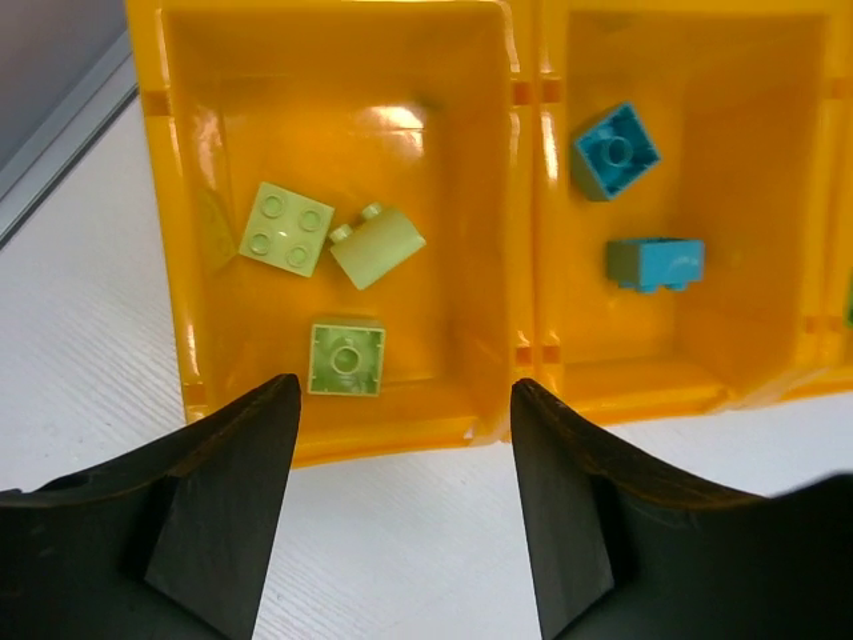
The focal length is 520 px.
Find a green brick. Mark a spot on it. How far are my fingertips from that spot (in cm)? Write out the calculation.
Where the fingertips would meet: pixel (401, 387), depth: about 14.9 cm
Green brick: pixel (288, 223), depth: about 21.5 cm
Forward = object depth - fingertip depth = 21.5 - 14.9 = 6.6 cm
Right of the fingertips: about -4.9 cm
Down from the fingertips: about -6.0 cm
Total distance = sqrt(forward^2 + right^2 + down^2) = sqrt(6.6^2 + (-4.9)^2 + (-6.0)^2) = 10.2 cm
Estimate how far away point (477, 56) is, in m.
0.180
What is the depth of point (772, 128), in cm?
20.7
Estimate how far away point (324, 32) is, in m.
0.169
